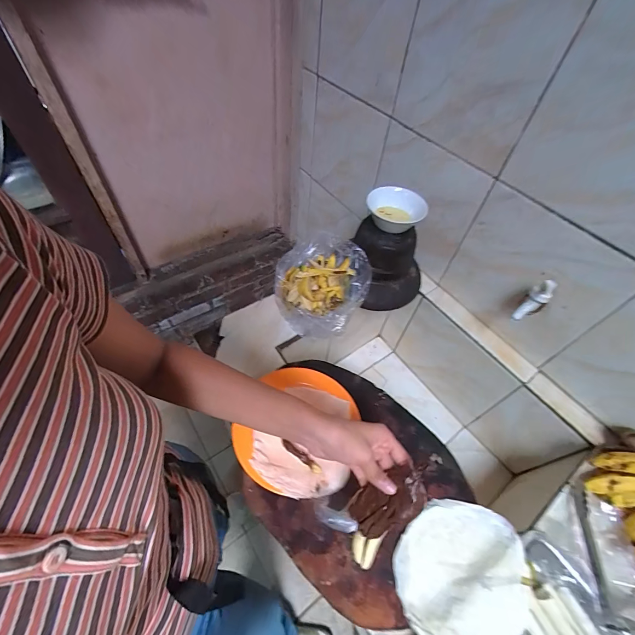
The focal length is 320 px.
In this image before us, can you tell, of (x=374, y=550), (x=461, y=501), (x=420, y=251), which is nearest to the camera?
(x=374, y=550)

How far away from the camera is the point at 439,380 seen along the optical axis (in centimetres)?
90.1

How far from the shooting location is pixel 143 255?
108.1 centimetres

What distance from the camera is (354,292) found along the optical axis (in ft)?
2.278

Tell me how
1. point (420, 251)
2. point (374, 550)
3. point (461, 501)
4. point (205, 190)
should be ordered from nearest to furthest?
point (374, 550)
point (461, 501)
point (420, 251)
point (205, 190)

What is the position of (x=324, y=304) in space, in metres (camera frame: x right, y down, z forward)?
(0.016, -0.028, 0.708)

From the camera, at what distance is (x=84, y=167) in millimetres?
765

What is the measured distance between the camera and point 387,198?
2.432ft

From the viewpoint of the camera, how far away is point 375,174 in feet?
2.752

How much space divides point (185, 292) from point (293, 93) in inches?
29.16

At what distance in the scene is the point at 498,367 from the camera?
0.733m

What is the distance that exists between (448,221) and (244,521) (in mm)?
1160

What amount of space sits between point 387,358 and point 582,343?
1.627 feet

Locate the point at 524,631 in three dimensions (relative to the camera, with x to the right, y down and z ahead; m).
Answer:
(0.289, 0.437, 0.446)

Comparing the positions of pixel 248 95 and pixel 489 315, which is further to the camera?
pixel 248 95

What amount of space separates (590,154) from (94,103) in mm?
1010

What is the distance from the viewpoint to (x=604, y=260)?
528mm

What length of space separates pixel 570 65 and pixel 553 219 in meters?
0.224

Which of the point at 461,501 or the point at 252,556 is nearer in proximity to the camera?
the point at 461,501

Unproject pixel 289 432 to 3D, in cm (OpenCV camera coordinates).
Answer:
(-3.2, 13.2, 37.0)

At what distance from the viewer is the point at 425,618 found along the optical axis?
0.421 meters

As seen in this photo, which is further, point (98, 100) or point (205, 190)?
point (205, 190)

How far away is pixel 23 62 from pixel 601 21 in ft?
3.169
